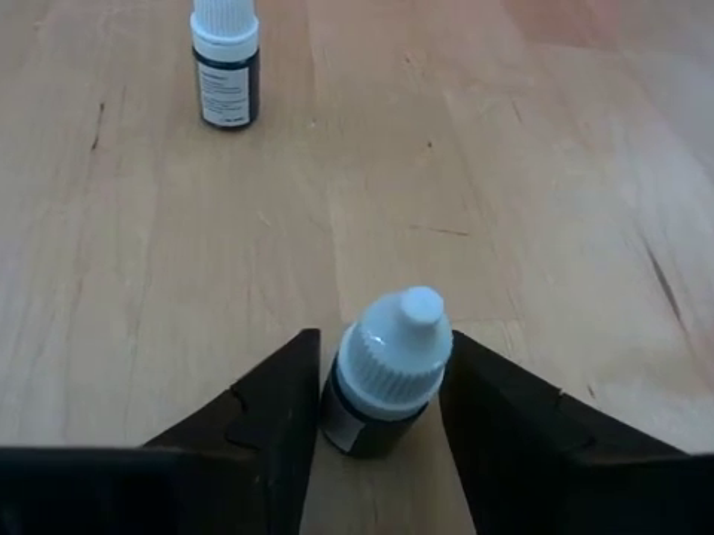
Operator: What is the distance that the fingertips are from the ribbed white cap at (386, 385)? Roughly is fine. Say it as you would aloud.
Robot: Four centimetres.
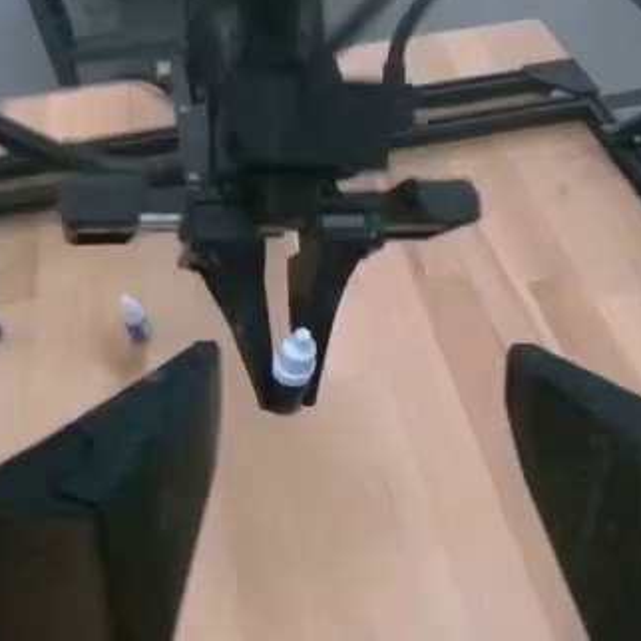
Operator: What is the distance that the fingertips are from the bottle at (293, 361)? Roughly is fine. Say it as you would aloud.
Robot: Fifteen centimetres.
